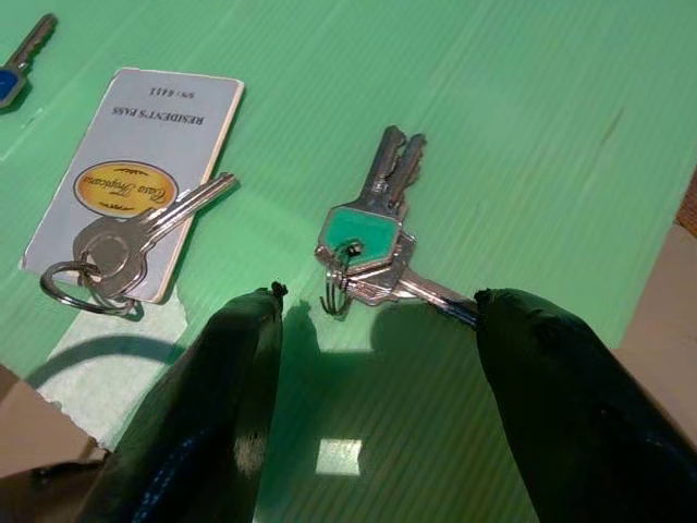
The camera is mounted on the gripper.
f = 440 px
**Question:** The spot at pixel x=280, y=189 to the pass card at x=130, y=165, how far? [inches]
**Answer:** Approximately 2.0 inches.

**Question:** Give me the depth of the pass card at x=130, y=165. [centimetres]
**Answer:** Approximately 14.3 centimetres.

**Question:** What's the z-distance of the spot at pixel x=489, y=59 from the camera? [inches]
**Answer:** Approximately 5.7 inches.

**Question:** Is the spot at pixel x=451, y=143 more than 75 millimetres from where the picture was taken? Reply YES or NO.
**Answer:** YES.

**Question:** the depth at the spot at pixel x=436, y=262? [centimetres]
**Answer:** Approximately 12.4 centimetres.

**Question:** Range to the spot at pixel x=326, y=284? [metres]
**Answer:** Approximately 0.125 metres.

